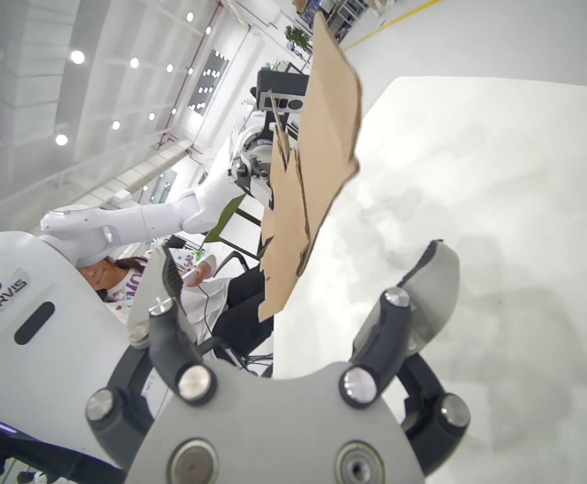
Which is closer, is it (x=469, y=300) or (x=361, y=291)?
(x=469, y=300)

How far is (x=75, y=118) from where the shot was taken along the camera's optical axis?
3474 mm

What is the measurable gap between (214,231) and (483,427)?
3.688 feet

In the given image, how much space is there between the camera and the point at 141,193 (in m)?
5.340

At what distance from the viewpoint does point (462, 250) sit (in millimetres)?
230

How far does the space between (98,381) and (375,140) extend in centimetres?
70.3

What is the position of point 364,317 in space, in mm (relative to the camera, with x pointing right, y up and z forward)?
(104, -129, 305)

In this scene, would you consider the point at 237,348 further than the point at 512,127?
Yes

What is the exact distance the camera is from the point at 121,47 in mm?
3574

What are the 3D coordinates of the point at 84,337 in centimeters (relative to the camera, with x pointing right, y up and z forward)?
(-34.3, -18.5, 32.8)

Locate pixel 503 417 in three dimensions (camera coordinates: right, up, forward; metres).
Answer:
(0.160, -0.145, 0.139)

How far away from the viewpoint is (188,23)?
4577 millimetres

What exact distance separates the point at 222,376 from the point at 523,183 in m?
0.306

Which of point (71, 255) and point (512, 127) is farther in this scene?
point (71, 255)

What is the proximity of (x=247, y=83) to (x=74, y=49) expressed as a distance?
3.312 metres

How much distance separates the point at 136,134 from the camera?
5.057 m

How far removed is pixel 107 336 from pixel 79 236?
8.65 inches

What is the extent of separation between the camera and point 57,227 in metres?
0.408

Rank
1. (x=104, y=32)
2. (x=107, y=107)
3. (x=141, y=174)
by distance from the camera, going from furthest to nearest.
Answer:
(x=141, y=174) > (x=107, y=107) > (x=104, y=32)

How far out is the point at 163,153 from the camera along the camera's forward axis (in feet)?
18.310

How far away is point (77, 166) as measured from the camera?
390.9 cm

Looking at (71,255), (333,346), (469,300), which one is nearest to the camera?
(469,300)

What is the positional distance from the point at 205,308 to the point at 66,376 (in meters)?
0.648
